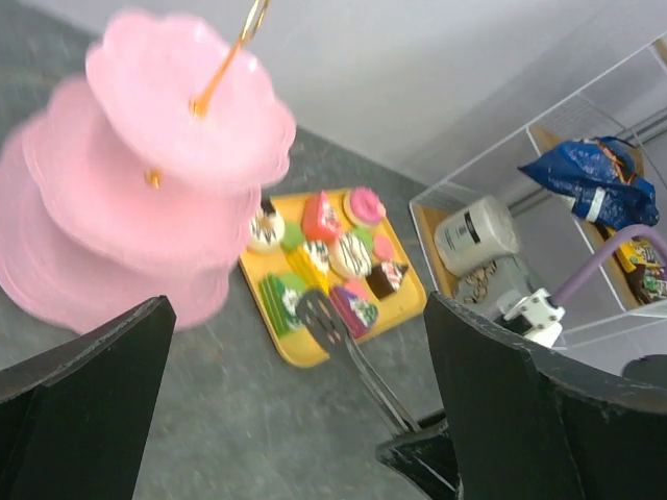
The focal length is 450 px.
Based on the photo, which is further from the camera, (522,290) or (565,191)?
(522,290)

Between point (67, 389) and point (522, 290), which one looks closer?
point (67, 389)

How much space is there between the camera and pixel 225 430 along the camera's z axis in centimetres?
44.1

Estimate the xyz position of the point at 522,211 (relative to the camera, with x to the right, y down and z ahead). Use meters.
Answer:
(0.377, -0.077, 0.927)

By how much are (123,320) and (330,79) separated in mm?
635

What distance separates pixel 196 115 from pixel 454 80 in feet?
1.678

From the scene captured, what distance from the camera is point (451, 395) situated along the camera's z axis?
0.128m

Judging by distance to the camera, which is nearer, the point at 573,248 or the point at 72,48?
the point at 72,48

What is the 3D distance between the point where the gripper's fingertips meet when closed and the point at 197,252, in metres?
0.259

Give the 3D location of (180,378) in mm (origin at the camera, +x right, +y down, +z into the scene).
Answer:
(-151, 127, 435)

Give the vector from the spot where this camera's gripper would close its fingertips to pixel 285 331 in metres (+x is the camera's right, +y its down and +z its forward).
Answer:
(-0.044, 0.074, 0.361)

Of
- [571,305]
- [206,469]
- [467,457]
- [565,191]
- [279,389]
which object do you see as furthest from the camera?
[571,305]

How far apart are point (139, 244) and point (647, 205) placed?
595 mm

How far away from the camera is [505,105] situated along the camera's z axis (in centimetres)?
76.8

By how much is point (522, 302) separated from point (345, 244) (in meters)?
0.353

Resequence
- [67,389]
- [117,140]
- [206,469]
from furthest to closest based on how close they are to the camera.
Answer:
[206,469] > [117,140] > [67,389]

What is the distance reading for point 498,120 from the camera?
0.795 meters

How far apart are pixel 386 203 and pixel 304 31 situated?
318mm

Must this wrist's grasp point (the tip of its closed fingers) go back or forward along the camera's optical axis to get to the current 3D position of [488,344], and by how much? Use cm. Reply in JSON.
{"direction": "back", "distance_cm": 4.5}

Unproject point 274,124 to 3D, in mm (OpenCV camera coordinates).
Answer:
(-48, -102, 362)

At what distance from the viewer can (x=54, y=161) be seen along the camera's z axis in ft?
1.103

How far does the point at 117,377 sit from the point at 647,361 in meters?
0.279

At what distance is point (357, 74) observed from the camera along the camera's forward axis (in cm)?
68.1

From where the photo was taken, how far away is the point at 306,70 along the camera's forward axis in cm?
66.2

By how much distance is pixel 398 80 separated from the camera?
700mm

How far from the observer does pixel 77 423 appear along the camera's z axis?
0.082 metres

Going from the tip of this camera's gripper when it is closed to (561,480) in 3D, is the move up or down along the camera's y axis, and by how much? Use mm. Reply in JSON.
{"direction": "down", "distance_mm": 19}
